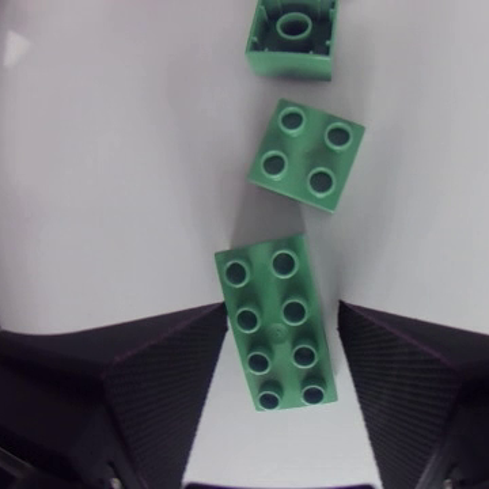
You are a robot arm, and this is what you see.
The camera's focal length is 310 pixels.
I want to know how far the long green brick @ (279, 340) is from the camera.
I'd say 9.9cm.
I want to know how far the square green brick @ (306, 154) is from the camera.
I'd say 9.9cm.
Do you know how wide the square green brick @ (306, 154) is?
Somewhere near 3.0cm.
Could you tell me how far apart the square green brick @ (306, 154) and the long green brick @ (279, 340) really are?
I'd say 6.2cm.
